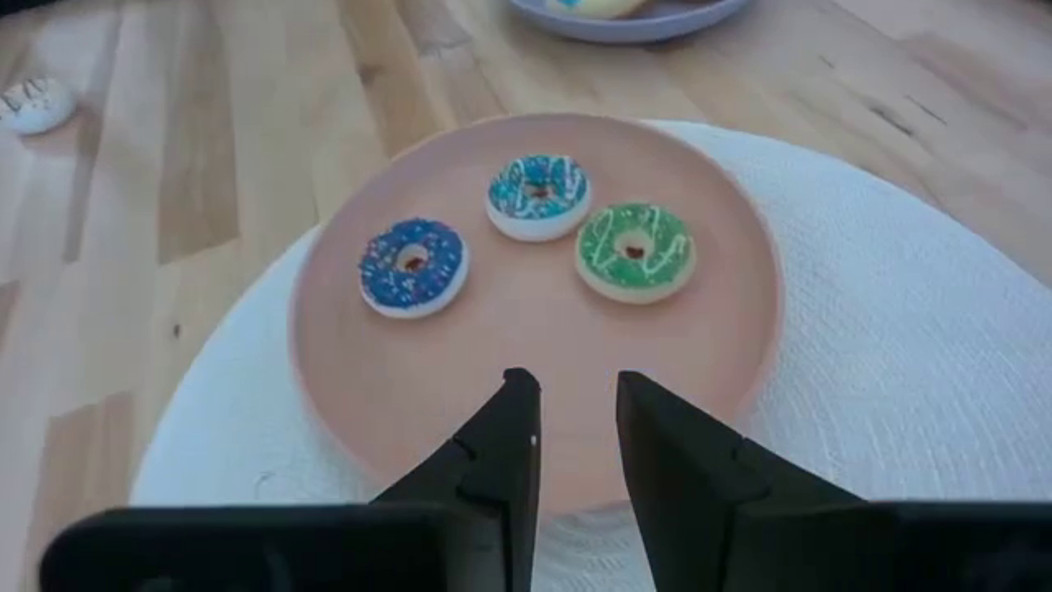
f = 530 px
Query: If something is placed just right of the blue iced donut at column 415, row 260 in the picture, is it on the side of the blue iced donut at column 415, row 260 that faces the mini green donut at column 636, row 255?
Result: Yes.
Query: Which appears later when sweeping across the photo from right to left, the blue iced donut at column 415, row 260 or the mini green donut at column 636, row 255?
Result: The blue iced donut.
